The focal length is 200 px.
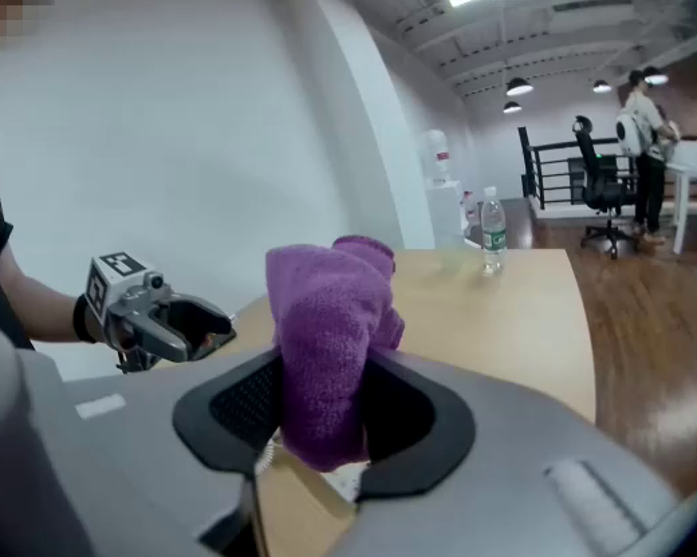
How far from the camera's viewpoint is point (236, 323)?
68.2cm

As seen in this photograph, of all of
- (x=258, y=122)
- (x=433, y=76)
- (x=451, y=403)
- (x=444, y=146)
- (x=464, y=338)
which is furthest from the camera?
(x=433, y=76)

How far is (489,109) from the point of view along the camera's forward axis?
341.6cm

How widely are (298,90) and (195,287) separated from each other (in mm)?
1190

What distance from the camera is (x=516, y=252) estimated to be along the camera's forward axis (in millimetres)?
557

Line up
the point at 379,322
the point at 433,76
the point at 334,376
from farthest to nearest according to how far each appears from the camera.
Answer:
the point at 433,76, the point at 379,322, the point at 334,376

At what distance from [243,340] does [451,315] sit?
584 mm

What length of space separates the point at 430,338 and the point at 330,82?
4.713 ft

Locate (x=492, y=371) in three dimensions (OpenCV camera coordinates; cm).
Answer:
(24.2, 16.1, 29.9)

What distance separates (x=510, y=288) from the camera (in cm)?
44.5

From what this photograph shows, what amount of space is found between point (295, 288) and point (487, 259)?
61.5cm

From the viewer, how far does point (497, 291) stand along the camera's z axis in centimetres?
45.3

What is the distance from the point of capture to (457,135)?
133.30 inches

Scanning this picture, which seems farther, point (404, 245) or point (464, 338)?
point (404, 245)

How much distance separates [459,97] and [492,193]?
5899mm

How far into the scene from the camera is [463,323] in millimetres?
416

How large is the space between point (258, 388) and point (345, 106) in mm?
1384

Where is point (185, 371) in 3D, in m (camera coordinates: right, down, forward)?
(-0.060, 0.037, 0.060)

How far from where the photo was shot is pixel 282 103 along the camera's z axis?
796mm

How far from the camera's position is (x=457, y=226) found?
63.88 inches

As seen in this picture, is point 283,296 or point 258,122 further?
point 258,122

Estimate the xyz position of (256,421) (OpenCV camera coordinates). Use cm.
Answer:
(-3.7, 6.2, 7.3)

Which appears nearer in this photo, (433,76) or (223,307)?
(223,307)
